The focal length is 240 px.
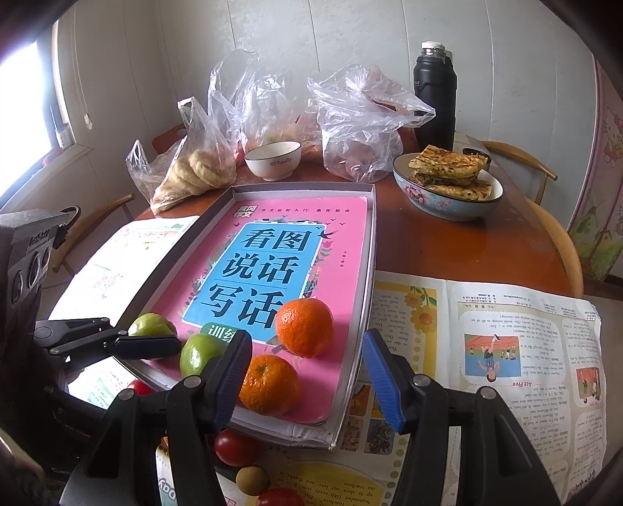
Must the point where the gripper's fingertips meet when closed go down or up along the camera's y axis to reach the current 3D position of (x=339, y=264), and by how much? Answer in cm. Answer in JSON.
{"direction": "up", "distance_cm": 4.4}

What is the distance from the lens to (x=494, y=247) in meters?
0.25

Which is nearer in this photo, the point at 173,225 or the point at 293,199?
the point at 293,199

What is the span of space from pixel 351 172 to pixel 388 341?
1.016ft

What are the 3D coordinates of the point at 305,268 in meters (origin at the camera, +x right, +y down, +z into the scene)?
(-0.004, -0.004, 0.243)

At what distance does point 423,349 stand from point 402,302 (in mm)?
52

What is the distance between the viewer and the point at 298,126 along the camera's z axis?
448mm

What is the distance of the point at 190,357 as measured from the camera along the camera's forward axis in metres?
0.14

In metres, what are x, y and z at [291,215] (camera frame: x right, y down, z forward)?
(-0.024, -0.078, 0.321)

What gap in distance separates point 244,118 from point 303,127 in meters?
0.13

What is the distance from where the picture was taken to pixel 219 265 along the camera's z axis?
0.875 ft

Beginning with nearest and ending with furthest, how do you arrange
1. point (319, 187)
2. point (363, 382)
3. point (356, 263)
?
point (363, 382), point (356, 263), point (319, 187)

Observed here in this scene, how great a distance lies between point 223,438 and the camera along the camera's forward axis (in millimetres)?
121

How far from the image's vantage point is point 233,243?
0.29 m

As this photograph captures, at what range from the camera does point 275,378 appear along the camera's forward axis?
0.13 meters

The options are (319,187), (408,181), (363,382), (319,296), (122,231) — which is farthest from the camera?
(122,231)

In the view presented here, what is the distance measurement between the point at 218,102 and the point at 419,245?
0.46 metres

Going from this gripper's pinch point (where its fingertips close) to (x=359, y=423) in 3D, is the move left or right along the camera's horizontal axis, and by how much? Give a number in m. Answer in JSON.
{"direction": "right", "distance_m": 0.034}

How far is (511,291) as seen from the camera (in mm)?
186

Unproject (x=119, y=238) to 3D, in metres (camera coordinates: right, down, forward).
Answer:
(-0.421, -0.075, 0.405)

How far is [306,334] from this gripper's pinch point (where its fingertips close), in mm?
24

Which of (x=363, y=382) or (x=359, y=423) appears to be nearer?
(x=359, y=423)

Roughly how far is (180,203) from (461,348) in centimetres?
54.7

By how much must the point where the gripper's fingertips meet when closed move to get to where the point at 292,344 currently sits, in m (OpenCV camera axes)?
(-0.012, 0.012, 0.027)

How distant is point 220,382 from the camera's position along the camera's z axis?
3.06 inches

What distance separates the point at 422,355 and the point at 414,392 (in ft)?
0.38

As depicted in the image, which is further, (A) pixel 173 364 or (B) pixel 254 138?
(B) pixel 254 138
